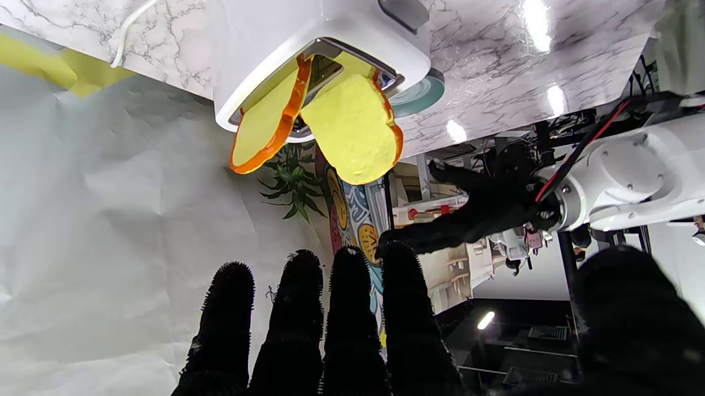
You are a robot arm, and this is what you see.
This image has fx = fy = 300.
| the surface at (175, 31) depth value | 15.9 inches |
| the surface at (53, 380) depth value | 19.7 inches |
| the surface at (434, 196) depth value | 114.2 inches |
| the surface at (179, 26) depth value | 15.6 inches |
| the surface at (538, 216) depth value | 14.3 inches |
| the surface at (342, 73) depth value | 10.3 inches |
